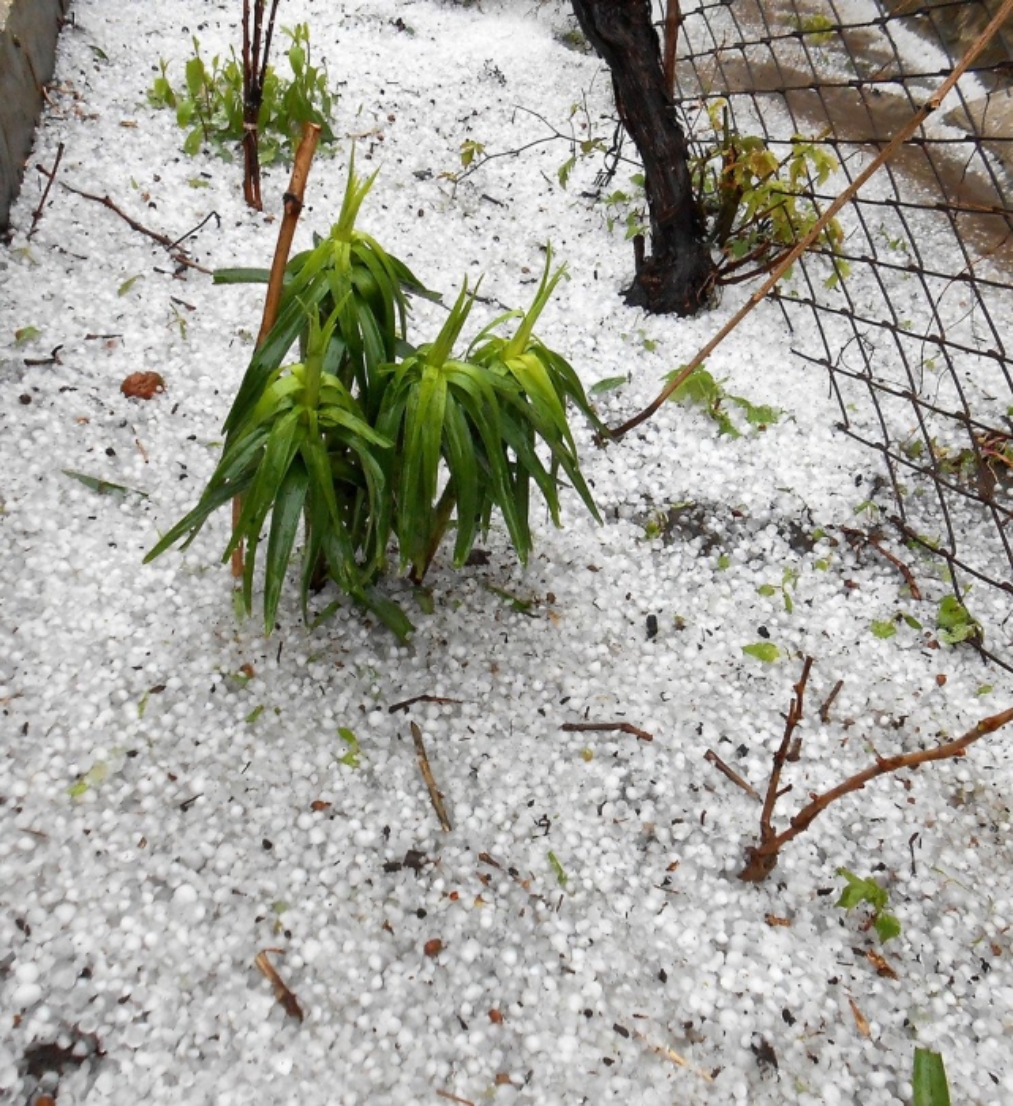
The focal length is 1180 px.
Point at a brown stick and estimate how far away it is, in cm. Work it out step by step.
Location: (280, 275)
Endpoints: (233, 575), (308, 124)
Size in the image = √((308 − 233)² + (575 − 124)²) = 457 px
Physical size ≈ 40.4 cm
Distance from the camera = focal length × physical size / size in the image = 1180 × 40.4 / 457 = 104.3 cm
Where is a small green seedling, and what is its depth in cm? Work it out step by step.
Location: (226, 101)
Endpoints: (152, 105), (335, 95)
Size in the image = √((335 − 152)² + (105 − 95)²) = 183 px
Physical size ≈ 28.4 cm
Distance from the camera = focal length × physical size / size in the image = 1180 × 28.4 / 183 = 183.1 cm
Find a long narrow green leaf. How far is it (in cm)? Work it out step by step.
Location: (283, 536)
Endpoints: (267, 632), (297, 460)
Size in the image = √((297 − 267)² + (632 − 460)²) = 175 px
Physical size ≈ 15.4 cm
Distance from the camera = focal length × physical size / size in the image = 1180 × 15.4 / 175 = 103.8 cm
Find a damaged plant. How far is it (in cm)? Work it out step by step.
Location: (383, 430)
Endpoints: (146, 558), (563, 274)
Size in the image = √((563 − 146)² + (558 − 274)²) = 505 px
Physical size ≈ 45.6 cm
Distance from the camera = focal length × physical size / size in the image = 1180 × 45.6 / 505 = 106.6 cm
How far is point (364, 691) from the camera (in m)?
1.211
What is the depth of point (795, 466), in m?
1.528
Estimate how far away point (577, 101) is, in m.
2.191
